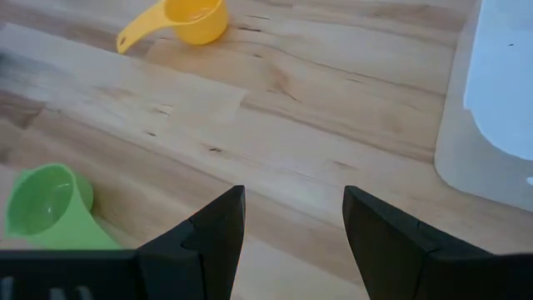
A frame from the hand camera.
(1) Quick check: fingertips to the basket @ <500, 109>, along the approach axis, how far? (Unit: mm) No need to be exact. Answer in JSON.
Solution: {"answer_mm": 136}
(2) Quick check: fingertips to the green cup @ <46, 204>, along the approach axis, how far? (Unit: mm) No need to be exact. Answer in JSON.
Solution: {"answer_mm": 128}
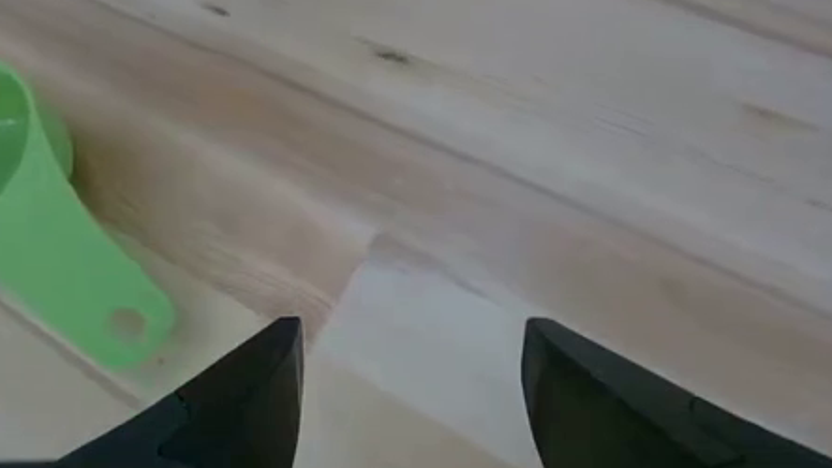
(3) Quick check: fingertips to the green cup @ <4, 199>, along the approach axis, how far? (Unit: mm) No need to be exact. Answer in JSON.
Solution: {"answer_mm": 90}
